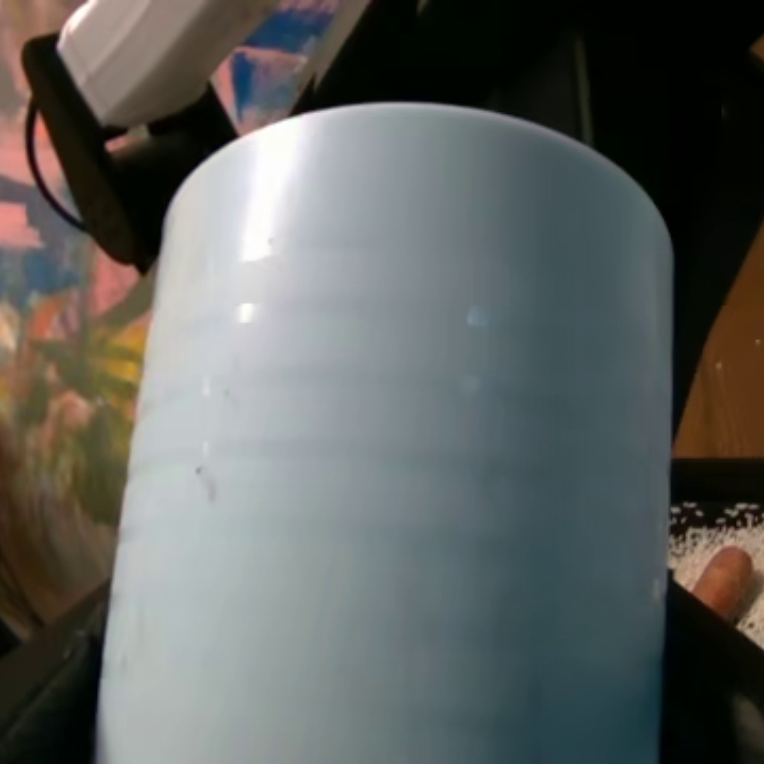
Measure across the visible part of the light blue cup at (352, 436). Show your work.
True size: about 6.1 cm
Edges: (137, 430), (670, 447)
Apparent size = sqrt((670 - 137)^2 + (447 - 430)^2) = 533 px
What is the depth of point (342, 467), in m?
0.064
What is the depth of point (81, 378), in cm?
129.5
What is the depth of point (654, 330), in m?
0.079
